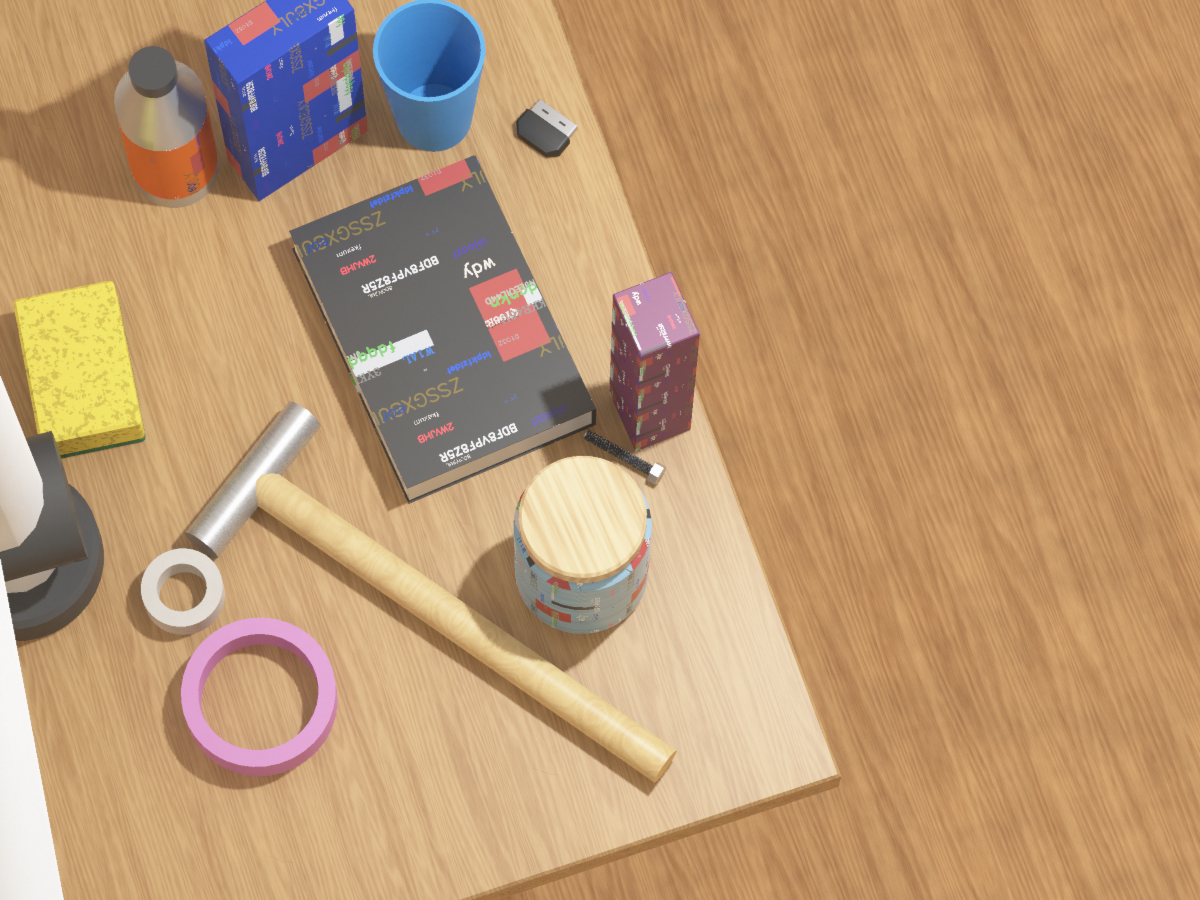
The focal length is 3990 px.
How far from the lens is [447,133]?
8.636 ft

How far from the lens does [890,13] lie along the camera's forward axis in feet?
12.056

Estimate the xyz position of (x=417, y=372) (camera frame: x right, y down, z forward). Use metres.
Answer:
(-0.118, -0.050, 2.580)

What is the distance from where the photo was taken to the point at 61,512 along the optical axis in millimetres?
2441

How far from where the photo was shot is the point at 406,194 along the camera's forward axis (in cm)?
262.1

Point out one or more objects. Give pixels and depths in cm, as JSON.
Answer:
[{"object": "book", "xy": [442, 329], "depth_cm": 259.0}, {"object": "jar", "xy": [582, 544], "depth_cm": 245.3}]

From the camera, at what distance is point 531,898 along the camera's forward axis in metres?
3.404

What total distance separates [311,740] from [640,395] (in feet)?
0.984

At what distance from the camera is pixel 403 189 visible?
2.622m

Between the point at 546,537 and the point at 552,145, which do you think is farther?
the point at 552,145

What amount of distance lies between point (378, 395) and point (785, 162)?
1119 millimetres

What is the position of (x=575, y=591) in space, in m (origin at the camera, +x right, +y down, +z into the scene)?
(-0.015, 0.087, 2.465)

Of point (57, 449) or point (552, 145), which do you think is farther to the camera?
point (552, 145)

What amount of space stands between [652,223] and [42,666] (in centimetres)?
118.2

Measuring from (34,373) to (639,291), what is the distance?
16.28 inches

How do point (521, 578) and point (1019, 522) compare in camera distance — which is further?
point (1019, 522)

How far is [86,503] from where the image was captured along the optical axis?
2550 mm

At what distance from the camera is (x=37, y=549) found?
8.031ft
